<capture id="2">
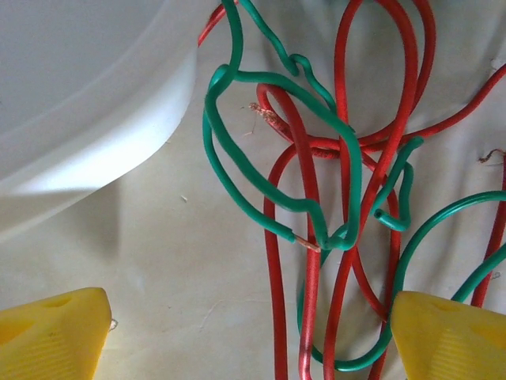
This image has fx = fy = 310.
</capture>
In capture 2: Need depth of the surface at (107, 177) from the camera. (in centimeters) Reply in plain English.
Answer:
From the lens, the surface at (107, 177) is about 11 centimeters away.
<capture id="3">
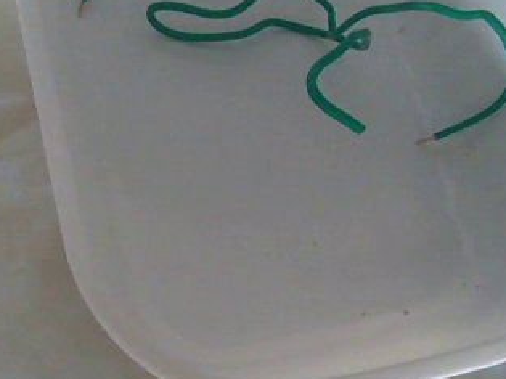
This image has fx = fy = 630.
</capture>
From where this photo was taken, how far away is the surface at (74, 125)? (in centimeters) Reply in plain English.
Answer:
The surface at (74, 125) appears at a camera distance of 15 centimeters.
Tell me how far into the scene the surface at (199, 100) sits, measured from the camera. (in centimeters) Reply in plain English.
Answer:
The camera is separated from the surface at (199, 100) by 24 centimeters.
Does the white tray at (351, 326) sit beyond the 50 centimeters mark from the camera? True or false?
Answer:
false
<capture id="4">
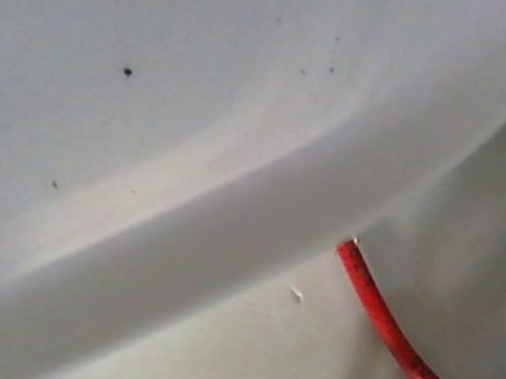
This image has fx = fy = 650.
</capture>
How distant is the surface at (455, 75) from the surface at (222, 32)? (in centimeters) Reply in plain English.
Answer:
The surface at (455, 75) lies at a distance from the surface at (222, 32) of about 4 centimeters.
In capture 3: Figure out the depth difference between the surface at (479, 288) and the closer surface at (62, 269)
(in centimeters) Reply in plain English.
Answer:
How much farther the surface at (479, 288) is than the surface at (62, 269) from the camera: 3 centimeters.
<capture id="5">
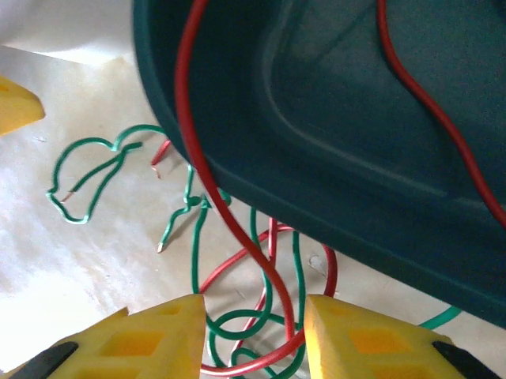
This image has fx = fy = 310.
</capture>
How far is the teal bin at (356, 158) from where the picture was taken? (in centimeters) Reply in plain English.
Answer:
The camera sees the teal bin at (356, 158) at a depth of 13 centimeters.
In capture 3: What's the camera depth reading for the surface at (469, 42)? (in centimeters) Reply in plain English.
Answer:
From the lens, the surface at (469, 42) is about 24 centimeters away.
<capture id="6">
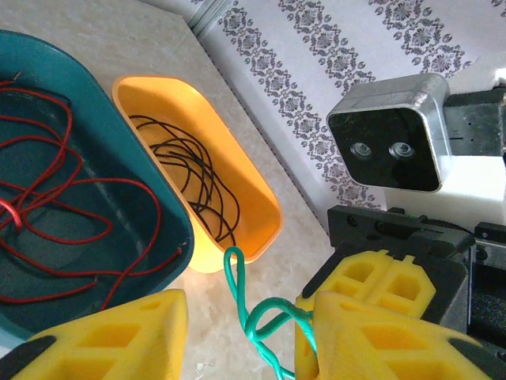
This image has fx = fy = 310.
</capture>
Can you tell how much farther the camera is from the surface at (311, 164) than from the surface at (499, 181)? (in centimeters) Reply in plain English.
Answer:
Relative to the surface at (499, 181), the surface at (311, 164) is further back by 59 centimeters.
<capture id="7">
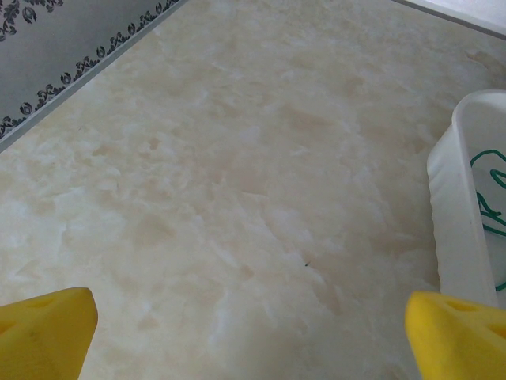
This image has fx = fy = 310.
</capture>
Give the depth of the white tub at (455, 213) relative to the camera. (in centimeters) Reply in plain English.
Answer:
The range from the camera to the white tub at (455, 213) is 22 centimeters.
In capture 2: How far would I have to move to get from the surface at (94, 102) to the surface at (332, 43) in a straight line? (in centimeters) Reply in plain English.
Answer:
The surface at (94, 102) and the surface at (332, 43) sit about 9 centimeters from each other.
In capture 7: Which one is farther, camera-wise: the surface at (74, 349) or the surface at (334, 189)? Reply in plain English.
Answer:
Of the pair the surface at (74, 349) and the surface at (334, 189), the one farther out is the surface at (334, 189).
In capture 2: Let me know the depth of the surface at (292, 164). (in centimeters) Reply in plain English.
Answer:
From the lens, the surface at (292, 164) is about 11 centimeters away.
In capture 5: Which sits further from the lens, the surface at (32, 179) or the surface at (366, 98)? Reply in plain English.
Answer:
Ranking the surface at (366, 98) and the surface at (32, 179) by depth, the farther comes out as the surface at (32, 179).
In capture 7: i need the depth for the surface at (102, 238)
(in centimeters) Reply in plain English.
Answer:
Relative to the camera, the surface at (102, 238) sits at a depth of 24 centimeters.
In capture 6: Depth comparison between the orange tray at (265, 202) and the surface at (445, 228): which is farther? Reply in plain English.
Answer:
As for the orange tray at (265, 202) and the surface at (445, 228), the farther away is the orange tray at (265, 202).
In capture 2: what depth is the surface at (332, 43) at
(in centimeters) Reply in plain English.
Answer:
Measured from the camera, the surface at (332, 43) is 12 centimeters away.
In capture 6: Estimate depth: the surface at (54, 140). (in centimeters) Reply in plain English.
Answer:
The distance from the camera to the surface at (54, 140) comes out to 30 centimeters.
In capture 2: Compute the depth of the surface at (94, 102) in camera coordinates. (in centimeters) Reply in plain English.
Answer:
Relative to the camera, the surface at (94, 102) sits at a depth of 10 centimeters.
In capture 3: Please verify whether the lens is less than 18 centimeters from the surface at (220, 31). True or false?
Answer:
false
